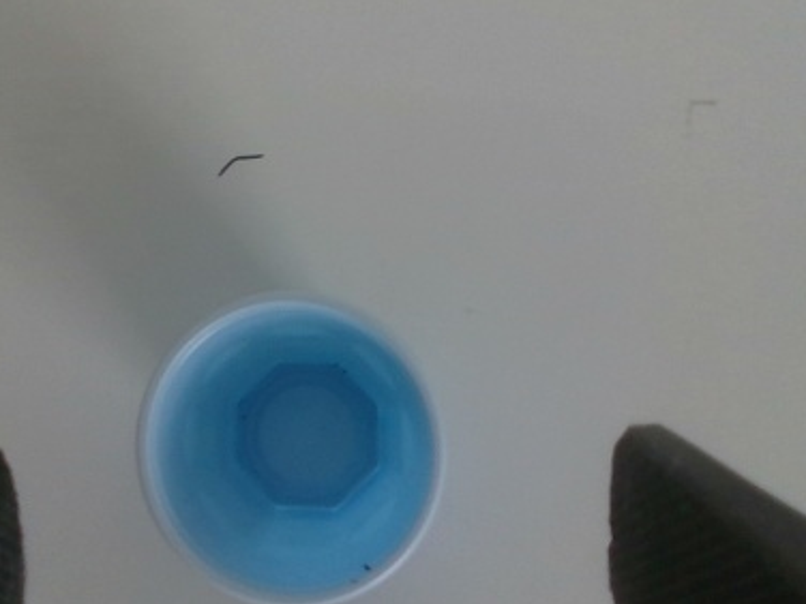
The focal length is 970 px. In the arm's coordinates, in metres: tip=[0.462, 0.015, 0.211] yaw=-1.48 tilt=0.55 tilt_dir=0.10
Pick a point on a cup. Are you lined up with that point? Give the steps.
Cup: at (288, 444)
Where the gripper would land: (317, 473)
Gap right in the image ≈ -0.009 m
Gap up in the image ≈ 0.009 m
Image right, in the arm's axes = (cos(yaw), sin(yaw)) = (cos(-1.48), sin(-1.48)) = (0.091, -0.996)
Image up, in the arm's axes = (-sin(yaw), cos(yaw)) = (0.996, 0.091)
Move = gap right × image right + gap up × image up = -0.009 × (0.091, -0.996) + 0.009 × (0.996, 0.091) = (0.008, 0.010) m
New position = tip + move = (0.462, 0.015) + (0.008, 0.010) = (0.470, 0.025) m
Distance to move = √(0.008² + 0.010²) = 0.013 m
Lined up (within 0.02 m)? 0.013 < 0.02, so yes
